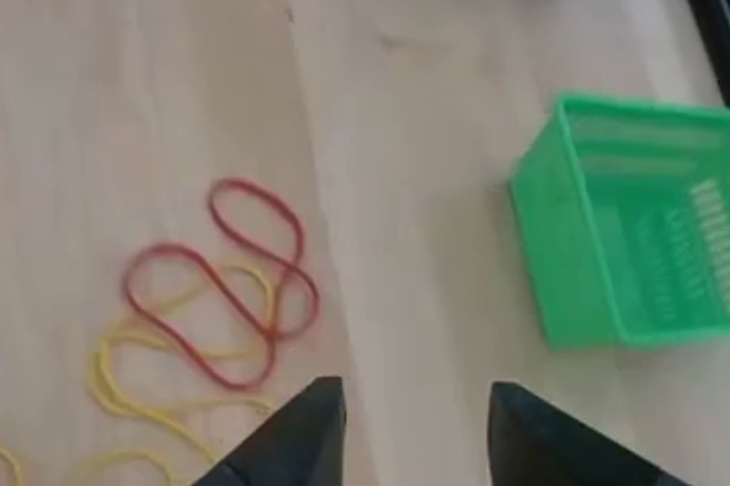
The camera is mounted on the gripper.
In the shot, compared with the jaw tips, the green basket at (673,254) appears higher.
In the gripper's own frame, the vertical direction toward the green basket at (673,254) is down.
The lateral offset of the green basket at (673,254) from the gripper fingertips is 165 mm right.
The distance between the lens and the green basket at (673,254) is 369 mm.
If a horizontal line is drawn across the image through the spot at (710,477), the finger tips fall above it.
